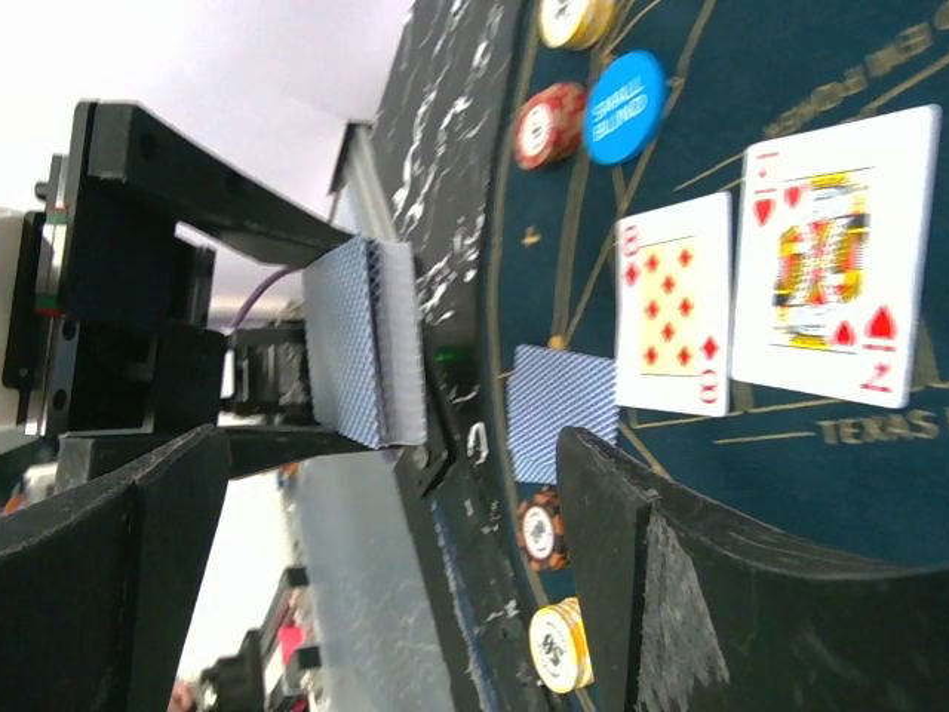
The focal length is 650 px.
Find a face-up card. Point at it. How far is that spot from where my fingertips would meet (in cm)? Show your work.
Where the fingertips would meet: at (388, 439), depth ≈ 14.9 cm
Face-up card: at (838, 181), depth ≈ 20.5 cm
Ahead = object depth − fingertip depth = 20.5 − 14.9 = 5.6 cm
Right of the fingertips ≈ 14.2 cm
Down from the fingertips ≈ -7.6 cm
Distance = √(ahead² + right² + down²) = √(5.6² + 14.2² + (-7.6)²) = 17.1 cm
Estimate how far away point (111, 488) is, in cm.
10.0
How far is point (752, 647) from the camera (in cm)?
6.3
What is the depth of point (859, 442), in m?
0.202
